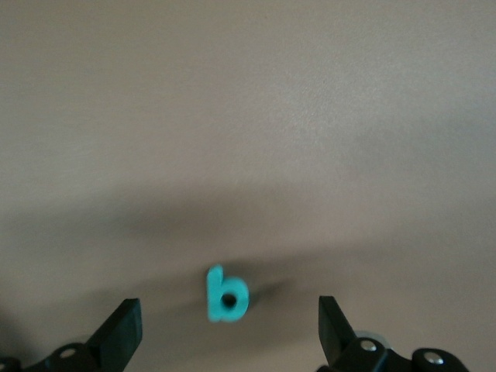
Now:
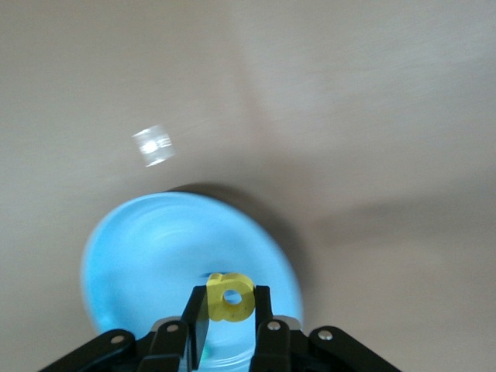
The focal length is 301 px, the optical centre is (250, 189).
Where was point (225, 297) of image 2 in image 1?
moved
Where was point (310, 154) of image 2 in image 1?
[40, 231]
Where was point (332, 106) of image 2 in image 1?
[66, 175]
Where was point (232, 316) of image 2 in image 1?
moved
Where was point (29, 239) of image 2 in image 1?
out of view
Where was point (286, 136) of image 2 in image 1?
[8, 206]
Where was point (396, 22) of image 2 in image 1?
[134, 87]
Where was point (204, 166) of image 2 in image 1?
out of view
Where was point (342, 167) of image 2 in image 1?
[79, 248]
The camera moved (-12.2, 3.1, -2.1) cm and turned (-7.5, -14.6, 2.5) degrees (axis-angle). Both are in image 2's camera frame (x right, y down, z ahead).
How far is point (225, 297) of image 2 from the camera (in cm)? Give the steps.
In image 1: it moved, so can't triangulate
Depth ~ 14.9 cm
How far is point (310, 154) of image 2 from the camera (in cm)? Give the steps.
In image 1: (40, 231)
Lens distortion: small
Without the rotation = (40, 231) rotated by (7.5, 14.6, -2.5) degrees = (141, 195)
Parallax in x = 141 - 310 = -169 px
Pixels from centre = 141 - 250 = -109 px
Depth = (focal length * move right - pixels from centre * move ahead) / parallax = (301 * (-12.2) - (-109) * (-2.1)) / (-169) = (-3672.2 - 228.9) / (-169) = -3901.1 / (-169) = 23.1 cm
